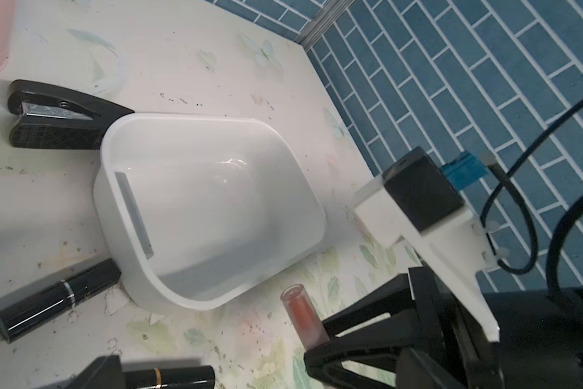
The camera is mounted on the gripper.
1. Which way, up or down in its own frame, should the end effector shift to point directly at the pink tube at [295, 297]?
Down
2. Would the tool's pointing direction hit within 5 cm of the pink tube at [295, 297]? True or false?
False
